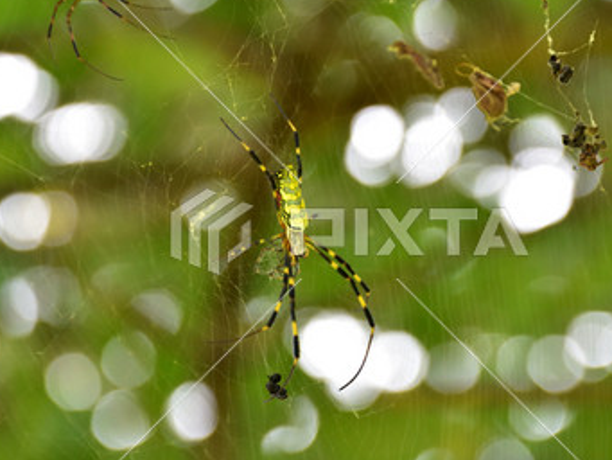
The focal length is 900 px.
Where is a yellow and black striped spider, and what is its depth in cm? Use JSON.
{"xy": [298, 250], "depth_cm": 22.1}
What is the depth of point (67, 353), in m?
0.238
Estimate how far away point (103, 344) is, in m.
0.236
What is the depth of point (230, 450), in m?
0.227
